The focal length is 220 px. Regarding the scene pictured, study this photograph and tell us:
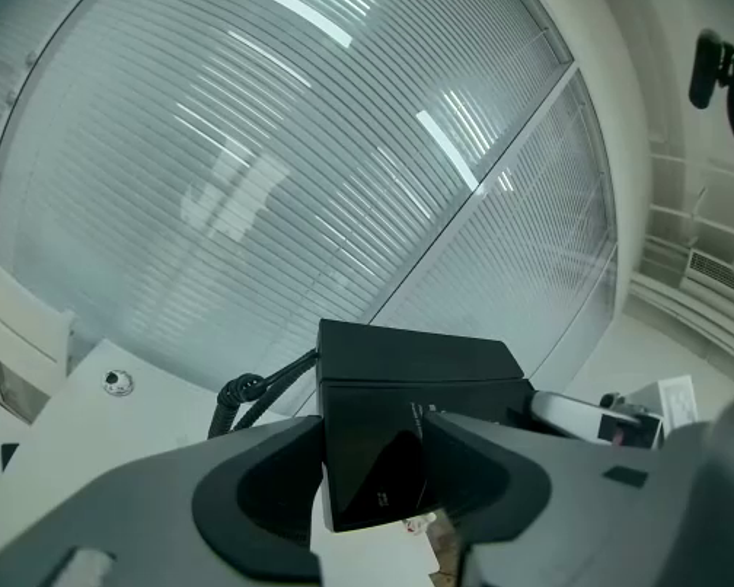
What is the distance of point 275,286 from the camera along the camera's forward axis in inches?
17.85

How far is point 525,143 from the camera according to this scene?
51.7 centimetres

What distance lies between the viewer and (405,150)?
0.433 m

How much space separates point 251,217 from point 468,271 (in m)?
0.564

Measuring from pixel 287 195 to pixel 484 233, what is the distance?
517 millimetres

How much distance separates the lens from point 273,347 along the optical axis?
0.501m

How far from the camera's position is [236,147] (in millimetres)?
331

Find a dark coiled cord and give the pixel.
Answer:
(242, 394)

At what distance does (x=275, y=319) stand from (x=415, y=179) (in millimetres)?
449

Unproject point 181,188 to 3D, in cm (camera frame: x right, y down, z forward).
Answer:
(-34.3, -20.2, 31.9)

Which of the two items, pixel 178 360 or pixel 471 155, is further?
pixel 471 155

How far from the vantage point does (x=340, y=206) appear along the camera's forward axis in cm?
43.8

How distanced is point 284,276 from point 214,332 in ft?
0.700

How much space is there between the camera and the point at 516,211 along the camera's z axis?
1.946ft

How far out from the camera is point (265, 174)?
0.368m

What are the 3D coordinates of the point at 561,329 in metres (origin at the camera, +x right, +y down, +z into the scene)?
(1.121, 0.191, 1.012)

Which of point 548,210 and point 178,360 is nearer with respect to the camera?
point 178,360

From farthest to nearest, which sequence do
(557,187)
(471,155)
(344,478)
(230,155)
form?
(557,187), (471,155), (230,155), (344,478)
